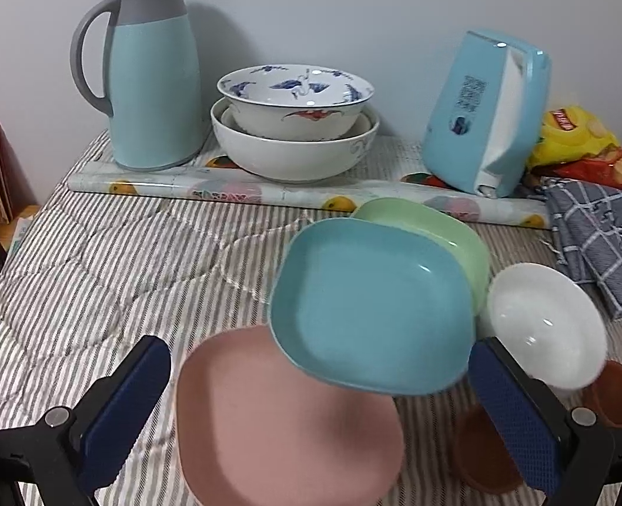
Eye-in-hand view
the surface at x=130, y=422 vs the surface at x=69, y=127, which is further away
Return JSON.
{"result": "surface at x=69, y=127"}
distance from camera to the surface at x=163, y=332? Measure in millimeters. Return JSON.
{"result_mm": 273}
Give me the range from the camera to the surface at x=83, y=355. Measure in millimeters. Return JSON.
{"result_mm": 246}
the camera and the surface at x=379, y=425 less than 360mm apart? Return JSON.
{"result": true}
How far does the camera sit from the surface at x=197, y=177? Measure in millimeters. Return JSON.
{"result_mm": 377}
The surface at x=79, y=16: less than 700mm from camera? Return JSON.
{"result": true}
How far do you reckon the surface at x=83, y=355 is from the surface at x=79, y=16? Measure in millimeters. Return JSON.
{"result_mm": 476}
